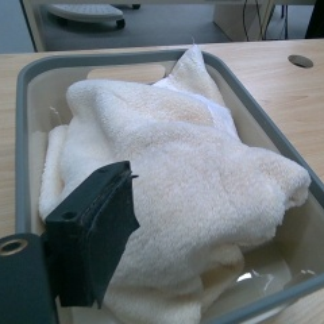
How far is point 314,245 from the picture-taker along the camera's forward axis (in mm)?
201

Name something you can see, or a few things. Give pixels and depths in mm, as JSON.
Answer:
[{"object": "crumpled cream towel", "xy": [189, 182], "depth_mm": 167}]

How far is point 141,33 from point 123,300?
6.163 feet

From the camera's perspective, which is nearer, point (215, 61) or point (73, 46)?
point (215, 61)

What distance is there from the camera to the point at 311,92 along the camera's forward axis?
0.44m

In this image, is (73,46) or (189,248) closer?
(189,248)

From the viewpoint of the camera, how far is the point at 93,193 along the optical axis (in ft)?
0.26

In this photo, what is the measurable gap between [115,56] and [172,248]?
0.725 feet

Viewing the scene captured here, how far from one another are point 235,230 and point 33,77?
0.747ft

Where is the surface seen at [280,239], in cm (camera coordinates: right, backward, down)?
(10.2, -24.1, 6.7)

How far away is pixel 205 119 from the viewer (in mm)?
243

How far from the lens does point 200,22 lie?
6.608 ft

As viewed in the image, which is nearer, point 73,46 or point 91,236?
point 91,236

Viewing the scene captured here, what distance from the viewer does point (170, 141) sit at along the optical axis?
0.19 m

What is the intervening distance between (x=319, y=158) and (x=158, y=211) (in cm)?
26.7

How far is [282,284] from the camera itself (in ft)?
0.75

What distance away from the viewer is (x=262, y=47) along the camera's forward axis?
53.9 centimetres

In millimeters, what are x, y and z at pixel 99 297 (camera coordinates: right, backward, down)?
(-15, -74, 33)
